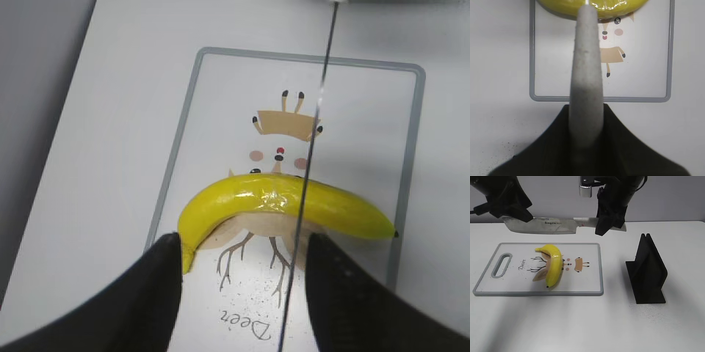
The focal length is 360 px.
**Question:** need to line the fingers up with the thin blade at (305,181), which way, left or right?
**Answer:** Right.

**Question:** After going 8.2 cm forward, am I still short of the thin blade at (305,181)? Reply YES or NO.
**Answer:** YES.

**Question:** camera to the banana at (242,202) distance pls
**Answer:** 30.1 cm.

